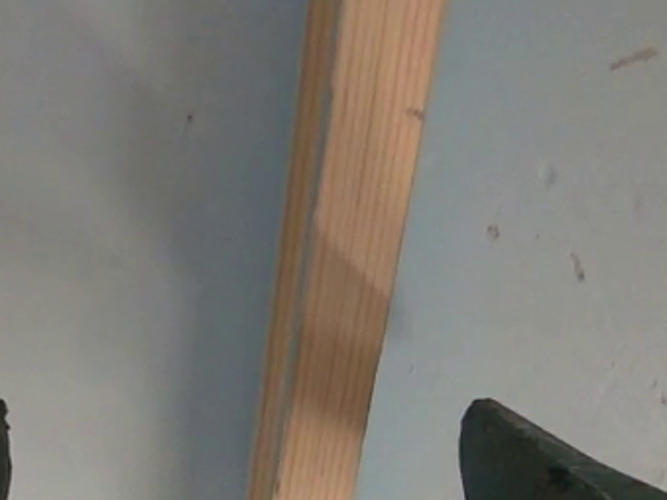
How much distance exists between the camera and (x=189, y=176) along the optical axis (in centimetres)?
15.3

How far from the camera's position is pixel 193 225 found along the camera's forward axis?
156 millimetres

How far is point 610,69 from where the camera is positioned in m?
0.149

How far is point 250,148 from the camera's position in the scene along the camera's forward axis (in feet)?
0.497

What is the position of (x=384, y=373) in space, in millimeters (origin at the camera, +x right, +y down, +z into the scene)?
(10, 24, 168)

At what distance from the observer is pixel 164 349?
0.165m

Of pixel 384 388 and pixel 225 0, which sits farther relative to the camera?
pixel 384 388

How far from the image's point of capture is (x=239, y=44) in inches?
5.72

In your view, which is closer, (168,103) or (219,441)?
(168,103)

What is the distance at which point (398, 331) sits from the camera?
165 millimetres

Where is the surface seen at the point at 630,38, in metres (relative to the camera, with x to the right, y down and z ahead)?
(0.048, -0.034, 0.148)

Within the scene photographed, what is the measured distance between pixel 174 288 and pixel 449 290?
2.05 inches

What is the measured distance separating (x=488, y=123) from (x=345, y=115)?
3.4 centimetres

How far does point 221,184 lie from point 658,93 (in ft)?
0.249

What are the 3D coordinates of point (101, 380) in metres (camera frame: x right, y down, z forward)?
(-0.047, 0.027, 0.167)

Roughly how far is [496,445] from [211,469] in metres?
0.069

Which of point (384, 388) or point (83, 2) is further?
point (384, 388)

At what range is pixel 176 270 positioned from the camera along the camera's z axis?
159 mm

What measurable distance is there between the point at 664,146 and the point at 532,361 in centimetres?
4.6

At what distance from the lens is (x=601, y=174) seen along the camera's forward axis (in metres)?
0.156

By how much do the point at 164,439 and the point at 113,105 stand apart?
7.0cm
